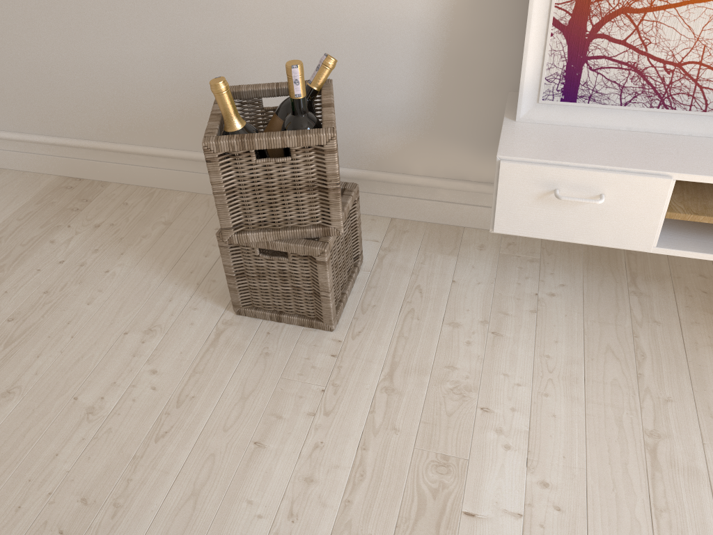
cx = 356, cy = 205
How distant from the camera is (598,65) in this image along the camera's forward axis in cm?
134

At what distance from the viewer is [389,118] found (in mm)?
1719

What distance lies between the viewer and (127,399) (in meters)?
1.40

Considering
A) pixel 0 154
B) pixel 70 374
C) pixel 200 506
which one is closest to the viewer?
pixel 200 506

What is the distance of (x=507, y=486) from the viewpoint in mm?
1183

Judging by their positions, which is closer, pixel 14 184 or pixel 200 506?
pixel 200 506

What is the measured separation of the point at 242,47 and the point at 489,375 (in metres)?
1.09

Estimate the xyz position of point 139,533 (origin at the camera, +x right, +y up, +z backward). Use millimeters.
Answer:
(-404, -611, -1144)

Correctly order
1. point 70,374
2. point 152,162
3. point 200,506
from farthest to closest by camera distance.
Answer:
1. point 152,162
2. point 70,374
3. point 200,506

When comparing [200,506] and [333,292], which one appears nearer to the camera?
[200,506]

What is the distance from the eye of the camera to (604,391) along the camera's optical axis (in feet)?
4.42

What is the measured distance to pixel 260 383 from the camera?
4.64 feet

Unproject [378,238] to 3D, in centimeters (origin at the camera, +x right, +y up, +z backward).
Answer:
(7, -10, -182)

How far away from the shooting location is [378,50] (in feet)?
5.29

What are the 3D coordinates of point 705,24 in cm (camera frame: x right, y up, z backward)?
(71, 37, -125)

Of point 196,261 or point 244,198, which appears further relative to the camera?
point 196,261

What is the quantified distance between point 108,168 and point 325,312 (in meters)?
1.08

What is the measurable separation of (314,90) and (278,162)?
8.7 inches

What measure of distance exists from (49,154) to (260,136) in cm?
128

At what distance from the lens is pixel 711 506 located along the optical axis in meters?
1.13

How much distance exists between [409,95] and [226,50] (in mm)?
537

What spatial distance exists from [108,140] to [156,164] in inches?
7.1

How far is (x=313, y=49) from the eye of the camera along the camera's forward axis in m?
1.66
